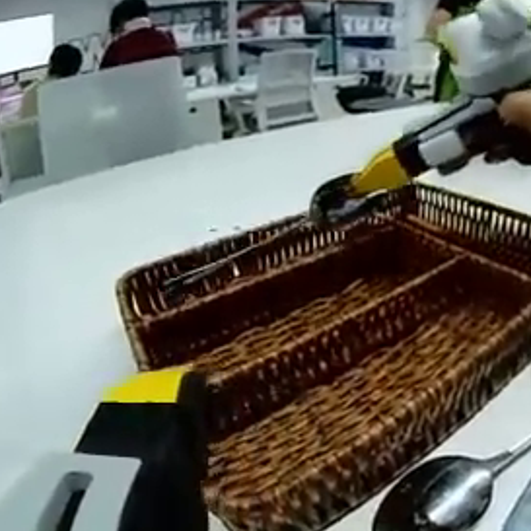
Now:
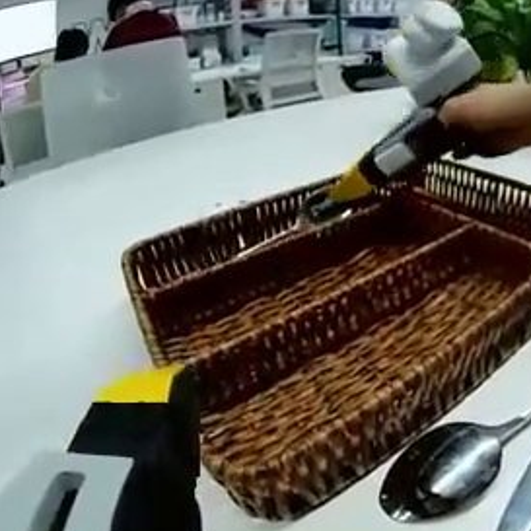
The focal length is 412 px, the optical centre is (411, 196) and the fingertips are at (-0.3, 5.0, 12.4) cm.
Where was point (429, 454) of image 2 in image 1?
[421, 487]
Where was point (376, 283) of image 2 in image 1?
[368, 315]
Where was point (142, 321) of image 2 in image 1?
[137, 352]
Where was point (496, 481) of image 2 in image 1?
[488, 512]
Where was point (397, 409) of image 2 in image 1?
[389, 443]
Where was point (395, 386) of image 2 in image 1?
[387, 421]
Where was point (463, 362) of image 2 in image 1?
[455, 395]
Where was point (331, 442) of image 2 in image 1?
[323, 476]
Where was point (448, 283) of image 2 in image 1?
[440, 314]
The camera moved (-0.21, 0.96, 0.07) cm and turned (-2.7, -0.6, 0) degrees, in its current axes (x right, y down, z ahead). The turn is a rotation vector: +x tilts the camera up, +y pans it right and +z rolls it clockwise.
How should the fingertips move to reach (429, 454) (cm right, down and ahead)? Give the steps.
In image 1: (421, 487)
Lens distortion: too large to triangulate
Depth ≈ 17.7 cm
Right of the camera ≈ 0.9 cm
Down from the camera ≈ 12.9 cm
Offset = (right, down, depth) − fingertips = (0.9, 12.9, 17.7) − (-0.3, 5.0, 12.4) = (1.2, 7.9, 5.3) cm
Would closing now pinch that exact spot? no
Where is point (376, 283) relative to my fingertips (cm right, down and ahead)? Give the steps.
In image 1: (368, 315)
Lens distortion: too large to triangulate
Depth ≈ 26.8 cm
Right of the camera = (x − centre x) × depth ÷ focal length = (376 − 411) × 26.8 ÷ 412 = -2.3 cm
Down from the camera = (y − centre y) × depth ÷ focal length = (283 − 196) × 26.8 ÷ 412 = 5.7 cm
Offset = (right, down, depth) − fingertips = (-2.3, 5.7, 26.8) − (-0.3, 5.0, 12.4) = (-2.0, 0.7, 14.4) cm
Would closing now pinch that exact spot? no
